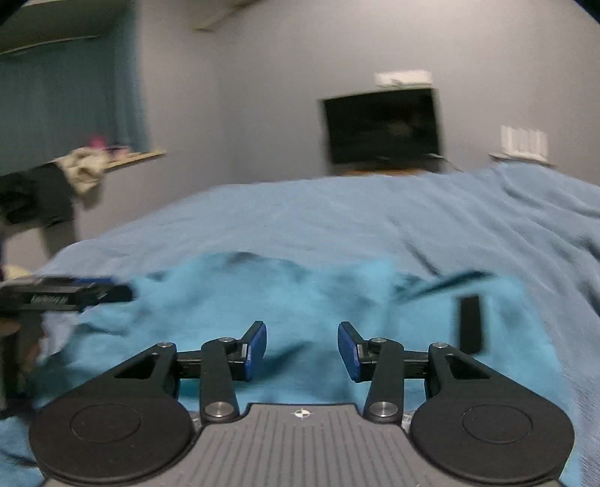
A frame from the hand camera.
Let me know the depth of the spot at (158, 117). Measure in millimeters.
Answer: 1702 mm
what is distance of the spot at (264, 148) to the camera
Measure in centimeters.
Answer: 215.7 cm
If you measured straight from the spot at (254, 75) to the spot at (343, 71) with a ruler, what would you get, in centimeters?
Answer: 77.9 cm
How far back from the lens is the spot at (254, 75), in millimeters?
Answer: 1909 mm
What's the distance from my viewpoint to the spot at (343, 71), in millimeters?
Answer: 1614 mm
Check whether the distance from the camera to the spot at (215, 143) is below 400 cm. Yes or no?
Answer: Yes
